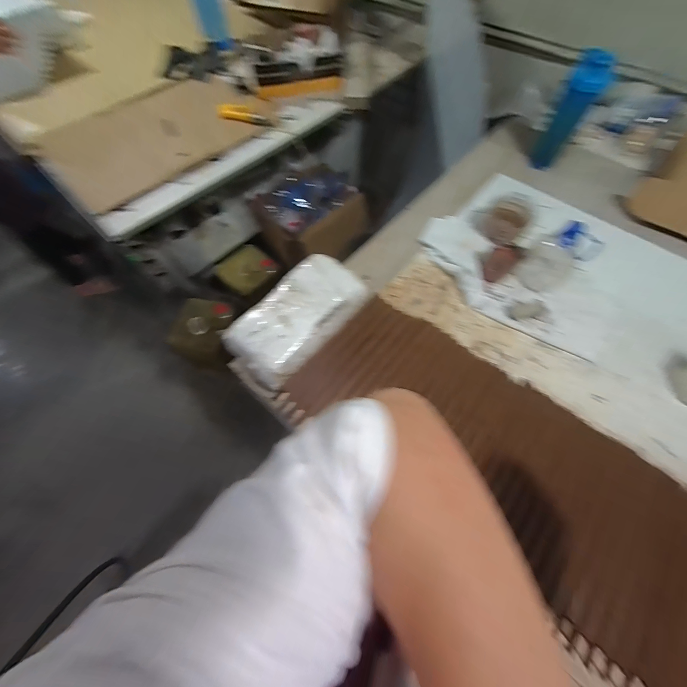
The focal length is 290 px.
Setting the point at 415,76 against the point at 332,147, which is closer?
the point at 415,76

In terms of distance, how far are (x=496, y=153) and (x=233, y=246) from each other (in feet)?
3.86

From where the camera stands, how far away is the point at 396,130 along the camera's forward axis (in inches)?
57.77

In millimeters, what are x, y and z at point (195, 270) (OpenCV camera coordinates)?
(-729, -359, 1426)

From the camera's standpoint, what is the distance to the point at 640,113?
86.2 cm

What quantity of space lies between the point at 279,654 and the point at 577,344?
761mm

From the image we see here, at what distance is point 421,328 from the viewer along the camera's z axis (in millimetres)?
542

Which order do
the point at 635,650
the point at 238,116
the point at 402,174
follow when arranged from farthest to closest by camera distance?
the point at 402,174 > the point at 238,116 > the point at 635,650

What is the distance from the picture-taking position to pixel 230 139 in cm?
104.2

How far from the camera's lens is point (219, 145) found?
103.6 centimetres

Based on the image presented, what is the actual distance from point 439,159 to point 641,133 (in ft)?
2.45

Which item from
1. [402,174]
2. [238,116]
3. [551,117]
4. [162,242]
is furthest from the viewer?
[402,174]

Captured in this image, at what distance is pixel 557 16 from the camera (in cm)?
112.1

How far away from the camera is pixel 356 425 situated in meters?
0.16

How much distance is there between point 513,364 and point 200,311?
1.40 m

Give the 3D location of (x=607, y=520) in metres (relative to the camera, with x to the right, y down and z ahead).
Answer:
(0.362, 0.242, 0.397)

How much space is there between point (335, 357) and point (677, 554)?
0.51 meters

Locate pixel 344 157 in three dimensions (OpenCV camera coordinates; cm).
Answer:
(0.3, -107.4, 167.2)

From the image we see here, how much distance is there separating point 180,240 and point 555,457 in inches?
57.38

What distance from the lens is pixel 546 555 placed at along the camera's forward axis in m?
0.39

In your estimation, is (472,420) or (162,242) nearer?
(472,420)

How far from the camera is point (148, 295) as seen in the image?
180.7cm
